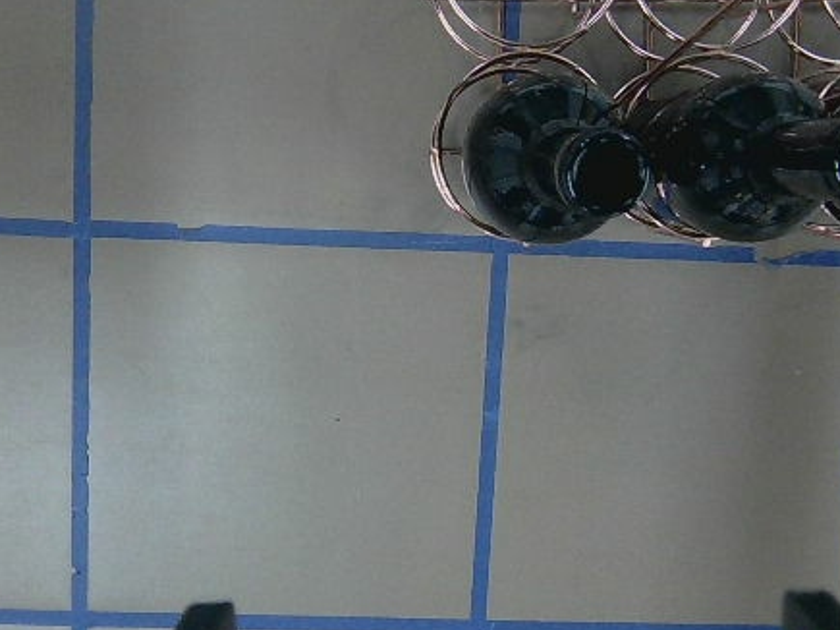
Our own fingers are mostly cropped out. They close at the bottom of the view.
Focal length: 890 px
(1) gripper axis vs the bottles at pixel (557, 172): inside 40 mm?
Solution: No.
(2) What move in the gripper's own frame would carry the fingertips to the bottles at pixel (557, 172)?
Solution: 25 mm right, 83 mm up, 128 mm forward.
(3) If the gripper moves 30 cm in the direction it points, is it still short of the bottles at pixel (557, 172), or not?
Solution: No.
